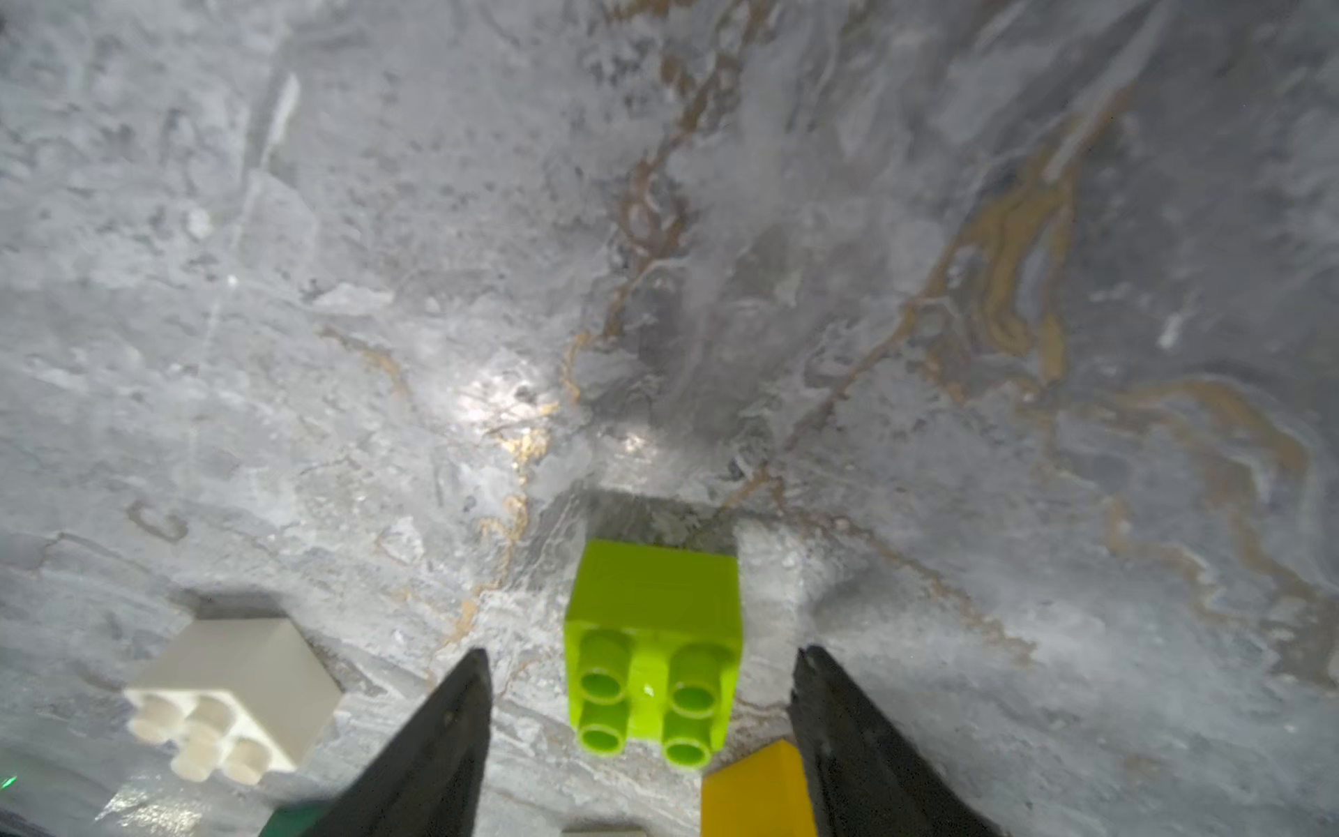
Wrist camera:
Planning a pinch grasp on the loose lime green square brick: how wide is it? 3.1 centimeters
